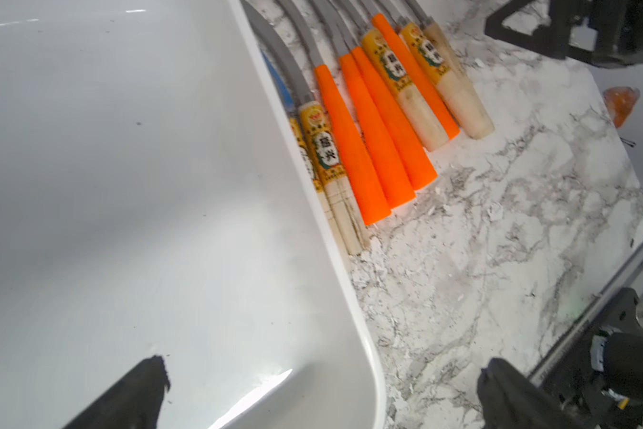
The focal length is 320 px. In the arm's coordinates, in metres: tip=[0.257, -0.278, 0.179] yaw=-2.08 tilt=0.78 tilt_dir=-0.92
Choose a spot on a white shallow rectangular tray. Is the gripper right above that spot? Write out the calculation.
White shallow rectangular tray: at (88, 221)
Spot straight below the gripper: (235, 309)
Error right in the image ~ -0.102 m
Error up in the image ~ 0.058 m
Image right, in the arm's axes = (cos(yaw), sin(yaw)) = (cos(-2.08), sin(-2.08)) = (-0.487, -0.873)
Image up, in the arm's axes = (-sin(yaw), cos(yaw)) = (0.873, -0.487)
Move = error right * image right + error up * image up = -0.102 * (-0.487, -0.873) + 0.058 * (0.873, -0.487) = (0.100, 0.061) m
Target = tip + move = (0.257, -0.278) + (0.100, 0.061) = (0.357, -0.217) m
Length of the move = sqrt(0.100**2 + 0.061**2) = 0.117 m
Lined up (within 0.02 m)? 0.117 >= 0.02, so no
